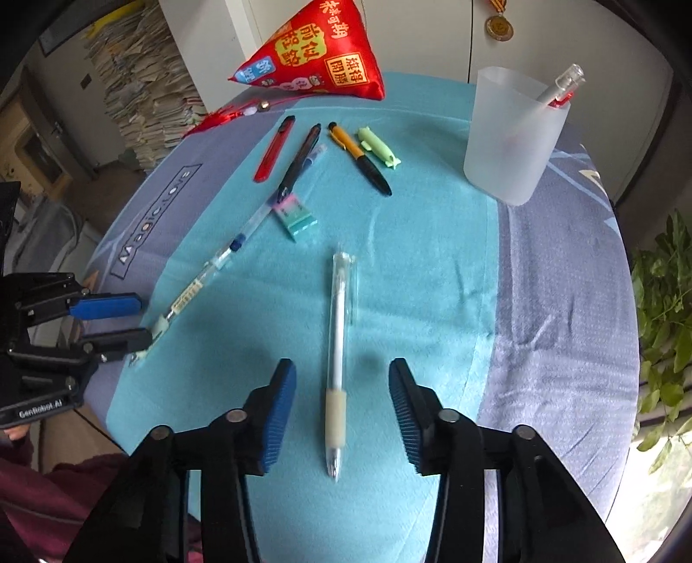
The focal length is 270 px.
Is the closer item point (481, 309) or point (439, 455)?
point (439, 455)

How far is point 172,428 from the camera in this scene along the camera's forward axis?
0.134 meters

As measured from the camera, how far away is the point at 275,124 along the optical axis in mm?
271

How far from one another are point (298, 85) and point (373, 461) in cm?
40.2

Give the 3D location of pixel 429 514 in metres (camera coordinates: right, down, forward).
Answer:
(0.044, 0.112, 0.098)

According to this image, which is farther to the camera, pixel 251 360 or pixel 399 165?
pixel 399 165

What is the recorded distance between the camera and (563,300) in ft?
0.441

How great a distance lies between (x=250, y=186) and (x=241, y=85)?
0.602 m

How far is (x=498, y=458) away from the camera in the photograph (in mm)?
63

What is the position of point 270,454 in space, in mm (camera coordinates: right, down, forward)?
(-23, 51, 72)

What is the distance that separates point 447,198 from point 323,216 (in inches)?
3.75

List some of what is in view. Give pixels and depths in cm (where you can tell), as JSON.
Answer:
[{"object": "pale grip", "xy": [337, 355], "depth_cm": 14.1}, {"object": "clear blue-capped pen", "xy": [242, 238]}]

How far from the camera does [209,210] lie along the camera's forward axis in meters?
0.214

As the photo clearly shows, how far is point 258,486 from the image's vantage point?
0.115 m

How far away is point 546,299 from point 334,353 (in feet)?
0.459

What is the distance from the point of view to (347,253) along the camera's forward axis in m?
0.171

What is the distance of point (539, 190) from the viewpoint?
177 mm
